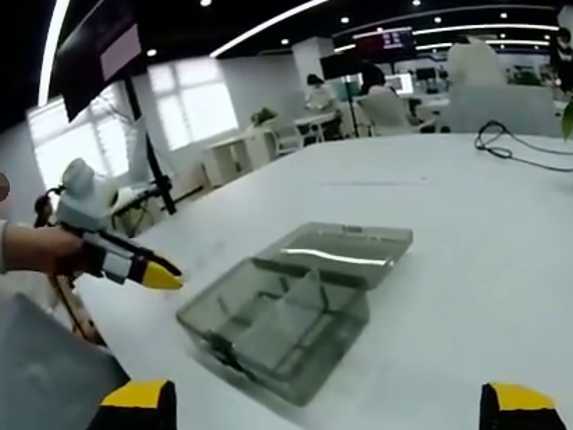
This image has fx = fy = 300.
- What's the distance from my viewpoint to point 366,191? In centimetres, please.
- 60 centimetres.
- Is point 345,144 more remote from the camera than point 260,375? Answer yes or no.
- Yes.
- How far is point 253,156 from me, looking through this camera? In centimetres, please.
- 419 centimetres.
